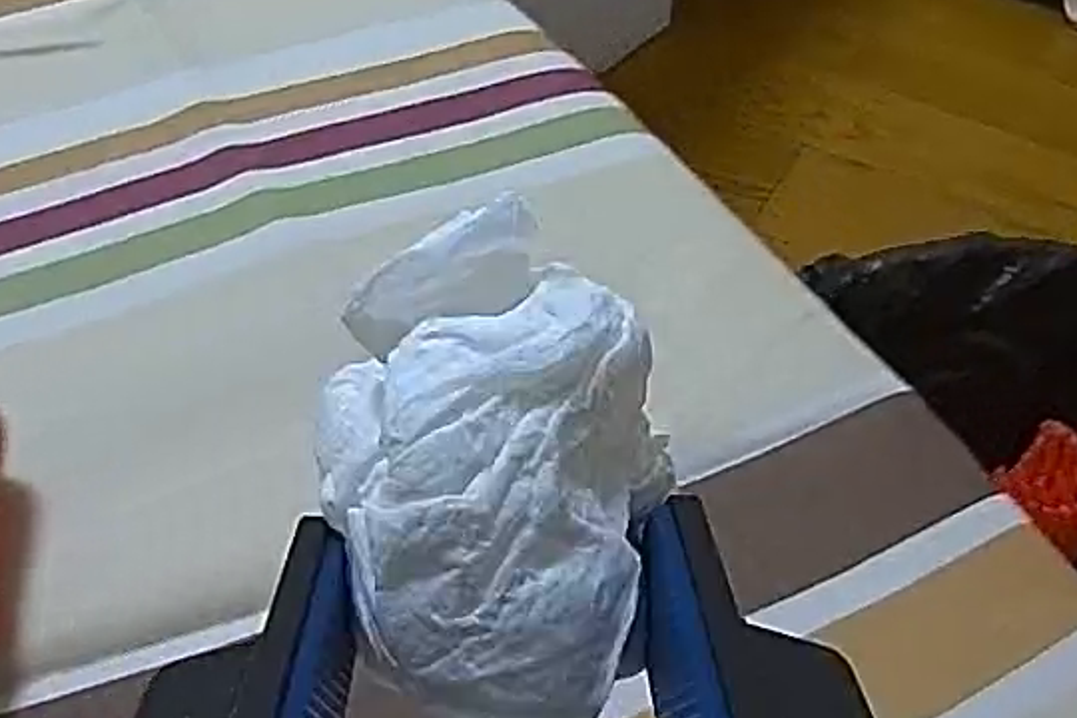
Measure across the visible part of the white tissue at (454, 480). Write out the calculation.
True span ≈ 3.1 cm
Edge pixels: (318, 444), (628, 527)
Span in the image = √((628 - 318)² + (527 - 444)²) = 321 px
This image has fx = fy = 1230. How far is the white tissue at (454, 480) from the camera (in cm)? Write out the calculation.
Depth = focal length · true span / span in the image = 1230 · 3.1 / 321 = 11.9 cm
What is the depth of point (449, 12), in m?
0.335
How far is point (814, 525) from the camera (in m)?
0.208
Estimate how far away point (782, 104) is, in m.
1.475
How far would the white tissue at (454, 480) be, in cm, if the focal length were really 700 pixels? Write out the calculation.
Depth = focal length · true span / span in the image = 700 · 3.1 / 321 = 6.8 cm
